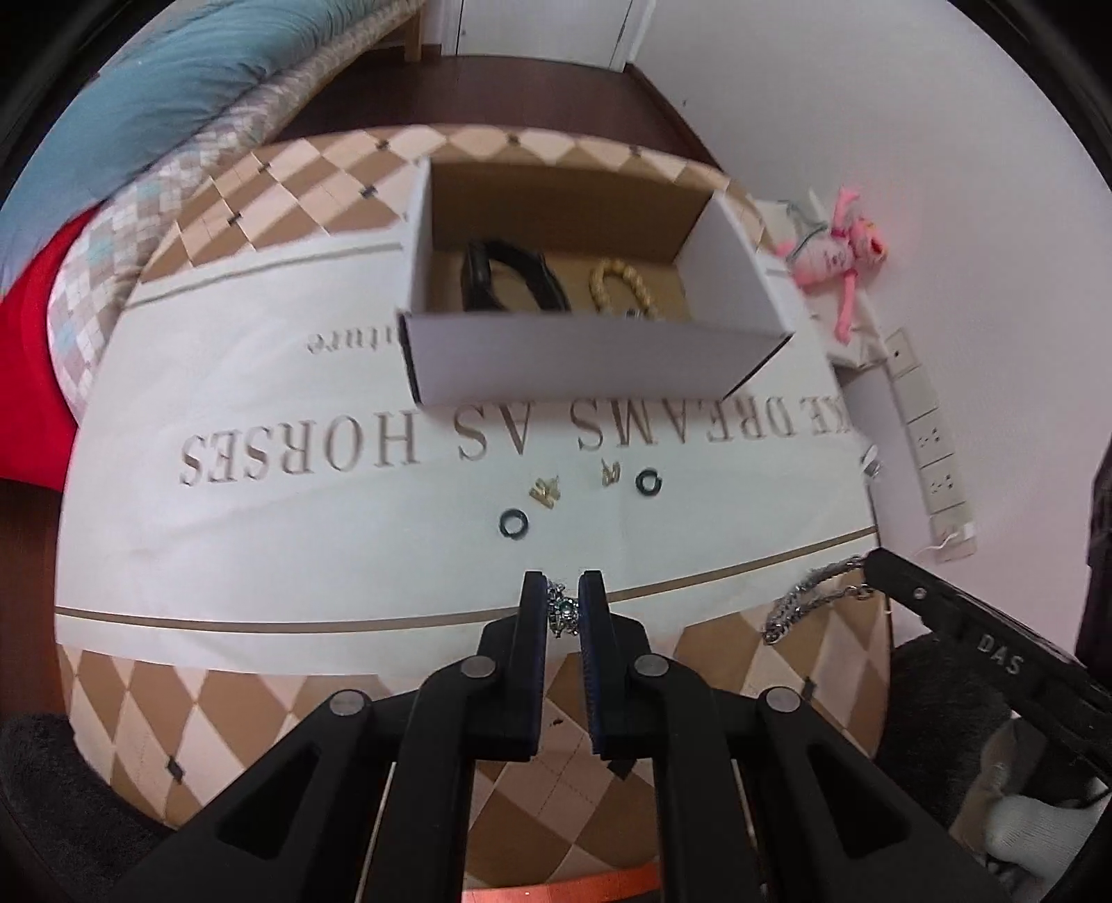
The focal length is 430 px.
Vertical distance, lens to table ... 19 centimetres
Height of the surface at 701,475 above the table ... 0 centimetres
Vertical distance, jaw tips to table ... 6 centimetres
